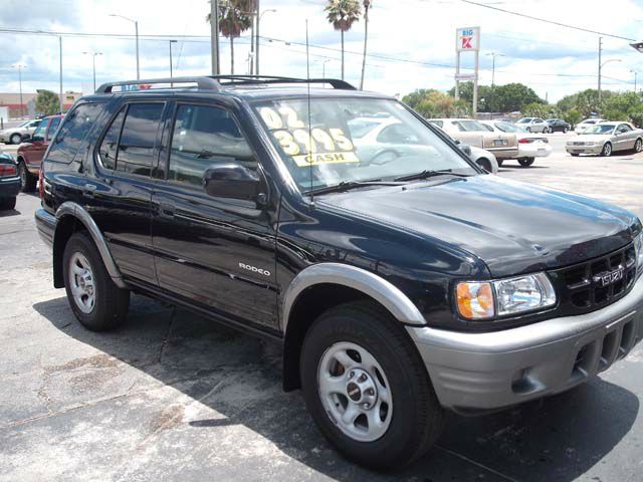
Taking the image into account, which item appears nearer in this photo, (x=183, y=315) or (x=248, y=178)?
(x=248, y=178)

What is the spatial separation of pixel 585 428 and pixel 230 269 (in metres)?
2.11

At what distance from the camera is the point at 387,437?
3.13 meters

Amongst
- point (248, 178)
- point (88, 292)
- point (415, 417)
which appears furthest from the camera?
point (88, 292)

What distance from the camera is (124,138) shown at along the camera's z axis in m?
4.87

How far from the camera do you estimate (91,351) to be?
16.5 feet

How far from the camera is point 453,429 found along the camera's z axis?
12.2ft

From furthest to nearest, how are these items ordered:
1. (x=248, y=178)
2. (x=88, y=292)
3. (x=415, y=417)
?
(x=88, y=292), (x=248, y=178), (x=415, y=417)

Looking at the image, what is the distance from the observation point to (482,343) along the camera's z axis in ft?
9.15

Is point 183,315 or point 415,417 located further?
point 183,315

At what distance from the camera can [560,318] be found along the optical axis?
2977mm

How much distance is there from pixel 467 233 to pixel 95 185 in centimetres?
301

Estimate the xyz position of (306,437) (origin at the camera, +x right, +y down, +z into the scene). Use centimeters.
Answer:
(-8, 104, 365)

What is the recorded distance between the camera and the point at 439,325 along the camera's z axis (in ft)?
9.48

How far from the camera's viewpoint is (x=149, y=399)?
4184 millimetres

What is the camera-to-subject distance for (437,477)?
324 centimetres

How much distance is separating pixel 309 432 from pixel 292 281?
2.84 ft

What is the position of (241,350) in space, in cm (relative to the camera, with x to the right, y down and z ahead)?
(-58, 80, 501)

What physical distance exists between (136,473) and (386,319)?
1.43 meters

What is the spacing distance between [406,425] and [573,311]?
886 mm

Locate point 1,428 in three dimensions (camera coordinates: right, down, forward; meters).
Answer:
(-1.78, 1.04, 3.83)

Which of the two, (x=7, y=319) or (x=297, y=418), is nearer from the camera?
(x=297, y=418)

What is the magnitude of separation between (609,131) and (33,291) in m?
27.1
